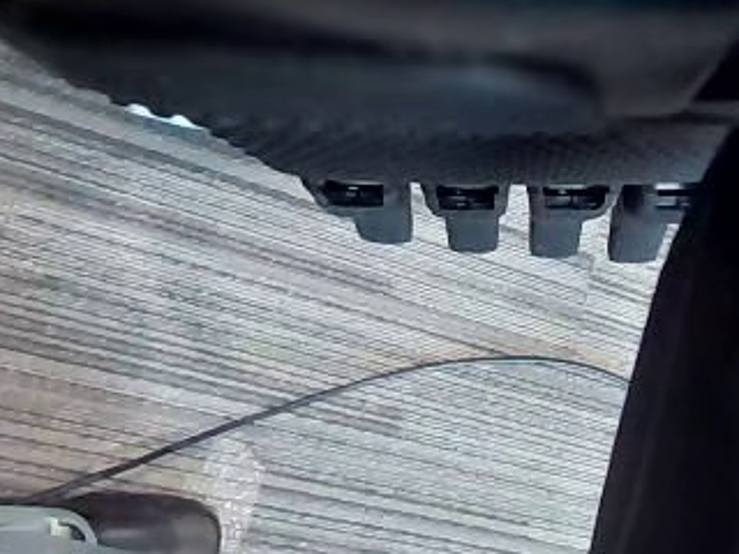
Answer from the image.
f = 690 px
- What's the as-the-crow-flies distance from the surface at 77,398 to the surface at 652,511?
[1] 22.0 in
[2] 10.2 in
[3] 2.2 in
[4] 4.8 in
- [1]
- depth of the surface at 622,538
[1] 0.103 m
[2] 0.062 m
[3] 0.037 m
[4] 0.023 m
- [2]
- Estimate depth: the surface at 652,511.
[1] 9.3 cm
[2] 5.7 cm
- [2]
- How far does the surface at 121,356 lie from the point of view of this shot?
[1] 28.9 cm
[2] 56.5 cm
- [2]
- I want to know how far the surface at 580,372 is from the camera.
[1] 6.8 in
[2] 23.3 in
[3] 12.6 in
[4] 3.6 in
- [2]
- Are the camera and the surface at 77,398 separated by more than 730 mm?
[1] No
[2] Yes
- [1]
